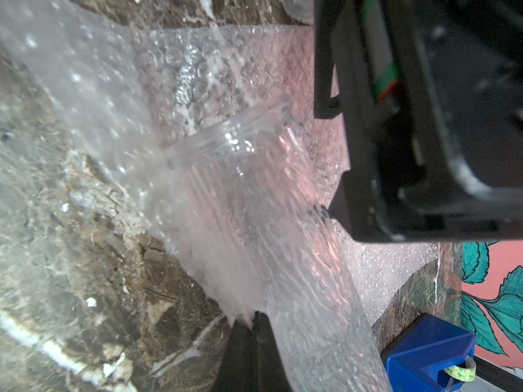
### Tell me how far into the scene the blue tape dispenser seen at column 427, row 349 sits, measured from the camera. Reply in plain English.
It's about 32.2 cm away.

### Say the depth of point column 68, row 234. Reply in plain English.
Close to 10.3 cm.

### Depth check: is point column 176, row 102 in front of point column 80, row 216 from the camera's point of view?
nope

